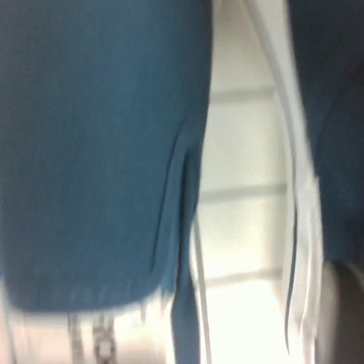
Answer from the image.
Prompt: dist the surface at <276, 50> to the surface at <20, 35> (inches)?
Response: 3.4

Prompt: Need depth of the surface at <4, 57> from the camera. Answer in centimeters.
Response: 15.8

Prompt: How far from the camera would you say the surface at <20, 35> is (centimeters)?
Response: 15.6

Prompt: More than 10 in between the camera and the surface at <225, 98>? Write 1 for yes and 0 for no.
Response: 0

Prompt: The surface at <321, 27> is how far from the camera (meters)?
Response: 0.148

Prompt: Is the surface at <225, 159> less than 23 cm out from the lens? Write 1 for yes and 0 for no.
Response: 1

